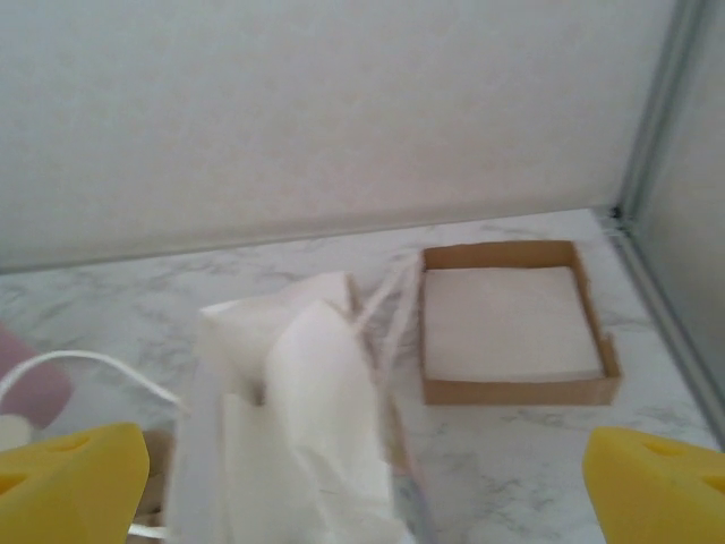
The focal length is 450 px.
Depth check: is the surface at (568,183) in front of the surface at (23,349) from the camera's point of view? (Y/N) N
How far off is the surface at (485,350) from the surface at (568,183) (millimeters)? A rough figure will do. ~335 millimeters
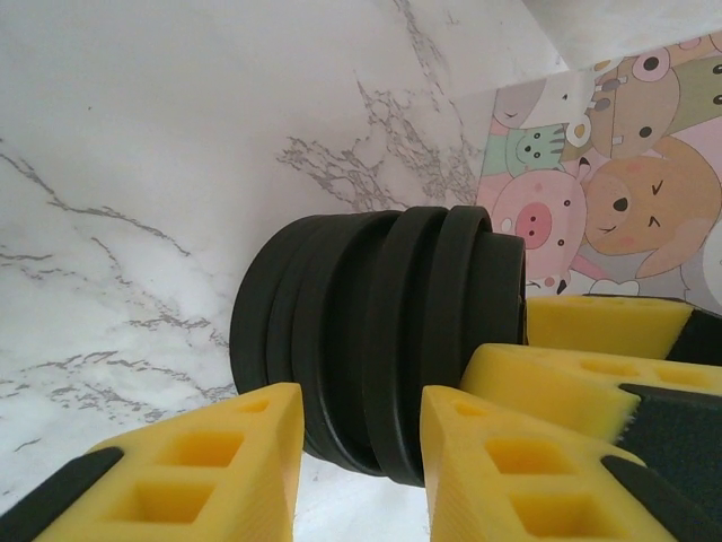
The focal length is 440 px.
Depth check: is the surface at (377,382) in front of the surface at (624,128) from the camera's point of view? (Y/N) Y
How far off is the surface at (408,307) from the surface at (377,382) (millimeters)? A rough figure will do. ~20 millimeters
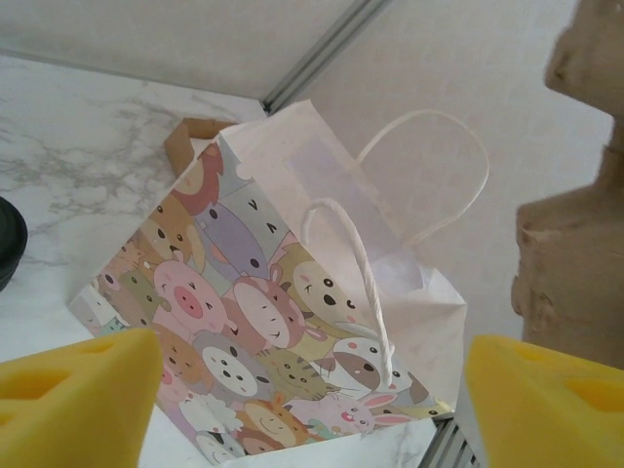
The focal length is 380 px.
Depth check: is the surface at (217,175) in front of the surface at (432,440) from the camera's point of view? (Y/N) Y
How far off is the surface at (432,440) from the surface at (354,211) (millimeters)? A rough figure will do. ~533 millimeters
